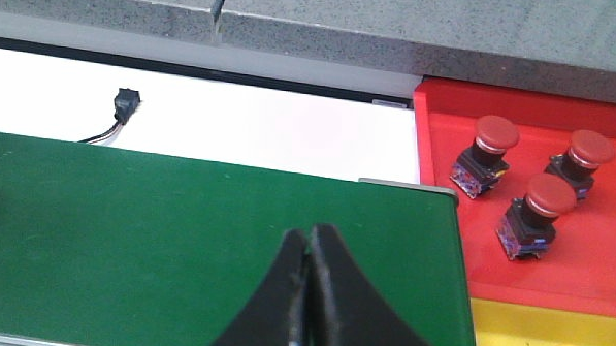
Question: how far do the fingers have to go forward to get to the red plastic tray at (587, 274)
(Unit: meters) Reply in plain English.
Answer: Projected onto the approach axis, the distance from the fingertips to the red plastic tray at (587, 274) comes to 0.266 meters.

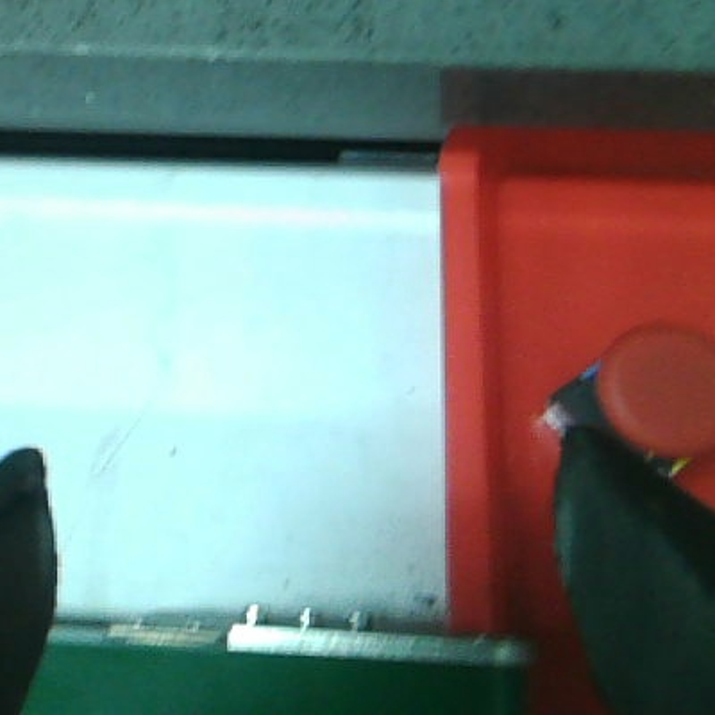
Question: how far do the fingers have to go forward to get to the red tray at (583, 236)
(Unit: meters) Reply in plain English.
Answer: Projected onto the approach axis, the distance from the fingertips to the red tray at (583, 236) comes to 0.220 meters.

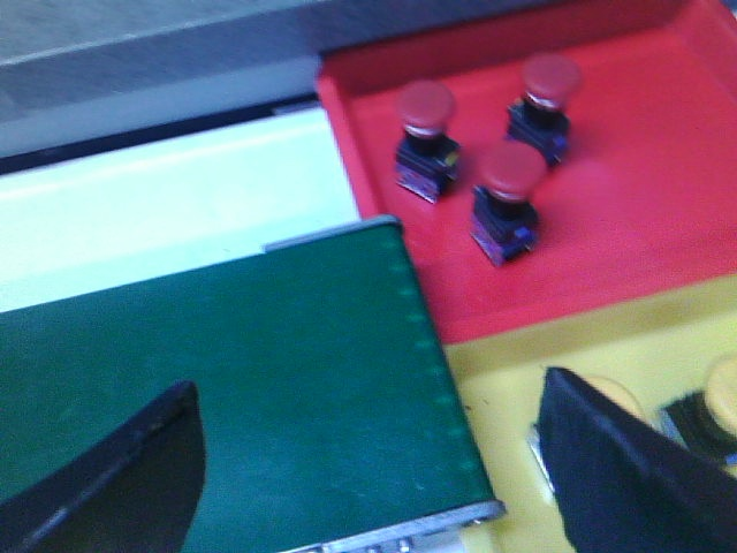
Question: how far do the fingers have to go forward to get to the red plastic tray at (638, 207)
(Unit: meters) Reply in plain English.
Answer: Projected onto the approach axis, the distance from the fingertips to the red plastic tray at (638, 207) comes to 0.284 meters.

